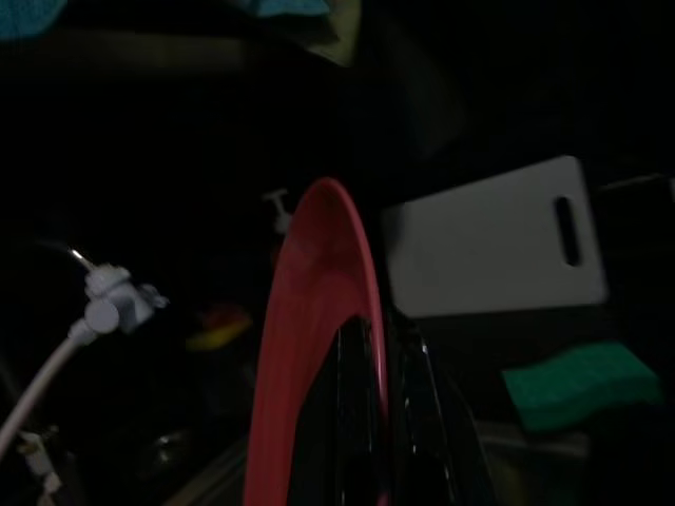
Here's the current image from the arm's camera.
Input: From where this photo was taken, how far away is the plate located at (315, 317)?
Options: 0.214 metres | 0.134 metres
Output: 0.214 metres
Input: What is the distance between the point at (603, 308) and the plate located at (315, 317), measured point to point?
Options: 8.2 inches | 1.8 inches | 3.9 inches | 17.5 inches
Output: 17.5 inches
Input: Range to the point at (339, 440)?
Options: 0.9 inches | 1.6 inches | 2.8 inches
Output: 2.8 inches
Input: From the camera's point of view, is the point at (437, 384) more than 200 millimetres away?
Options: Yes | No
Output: No
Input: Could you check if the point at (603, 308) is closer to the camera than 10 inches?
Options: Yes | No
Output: No
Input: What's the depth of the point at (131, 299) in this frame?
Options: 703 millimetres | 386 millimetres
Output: 386 millimetres
